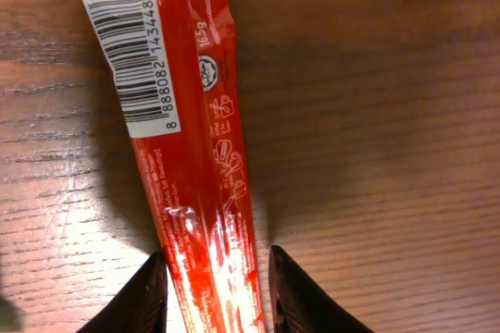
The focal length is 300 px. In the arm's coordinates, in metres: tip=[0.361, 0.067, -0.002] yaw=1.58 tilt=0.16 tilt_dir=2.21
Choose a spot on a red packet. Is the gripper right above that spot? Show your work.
Red packet: at (168, 38)
Spot straight below the gripper: (210, 275)
Gap right in the picture ≈ -0.010 m
Gap up in the picture ≈ 0.069 m
Picture right, in the arm's axes = (cos(yaw), sin(yaw)) = (cos(1.58), sin(1.58)) = (-0.009, 1.000)
Picture up, in the arm's axes = (-sin(yaw), cos(yaw)) = (-1.000, -0.009)
Move = gap right × picture right + gap up × picture up = -0.010 × (-0.009, 1.000) + 0.069 × (-1.000, -0.009) = (-0.069, -0.011) m
Goal = tip + move = (0.361, 0.067) + (-0.069, -0.011) = (0.292, 0.056) m
Distance to move = √((-0.069)² + (-0.011)²) = 0.070 m
Lined up (within 0.02 m)? 0.070 ≥ 0.02, so no
